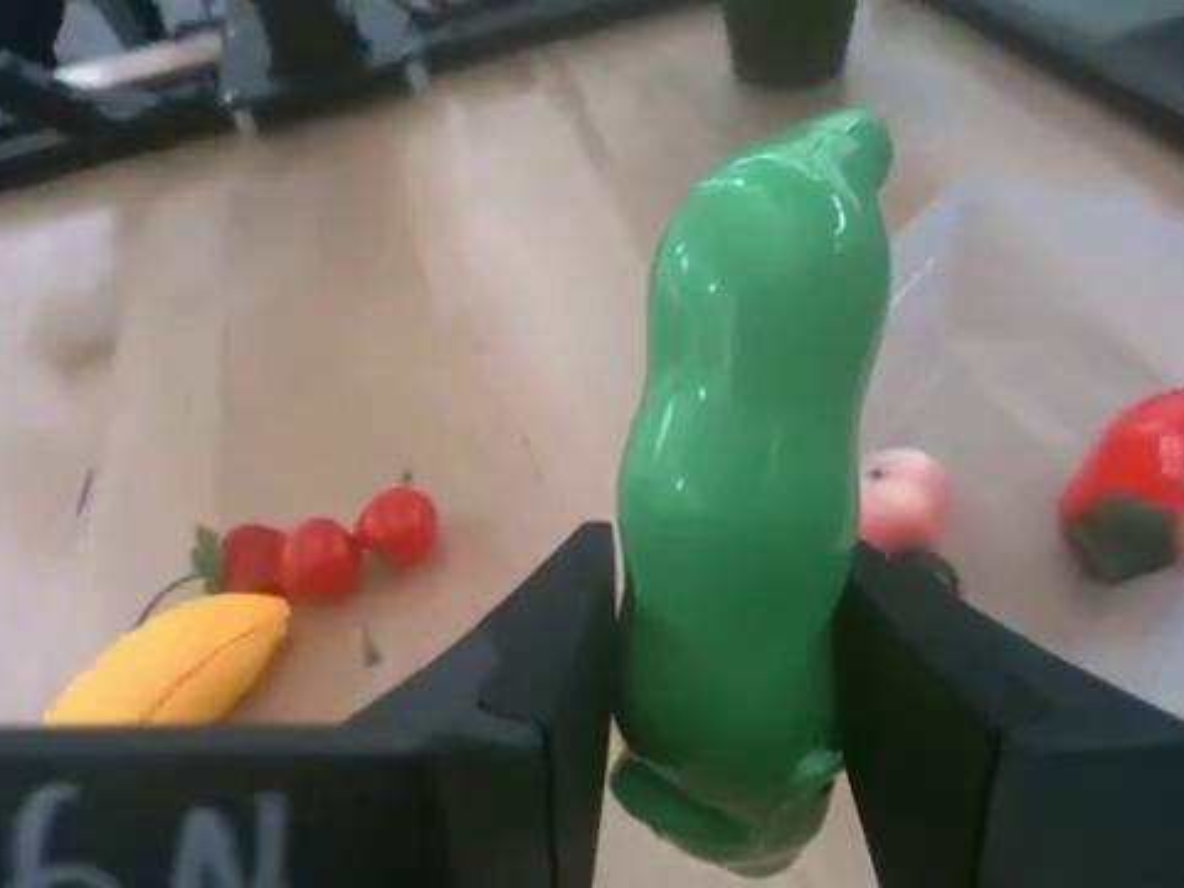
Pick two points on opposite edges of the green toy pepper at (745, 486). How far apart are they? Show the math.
Actual size ≈ 2.6 cm
Endpoints: (619, 474), (855, 498)
Size in pixels = √((855 - 619)² + (498 - 474)²) = 237 px
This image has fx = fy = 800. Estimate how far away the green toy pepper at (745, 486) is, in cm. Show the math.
Distance = focal length × actual size / size in pixels = 800 × 2.6 / 237 = 8.8 cm
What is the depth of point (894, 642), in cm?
7.7
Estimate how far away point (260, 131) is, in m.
0.500
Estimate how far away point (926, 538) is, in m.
0.224
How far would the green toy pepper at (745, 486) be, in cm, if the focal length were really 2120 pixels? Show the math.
Distance = focal length × actual size / size in pixels = 2120 × 2.6 / 237 = 23.3 cm
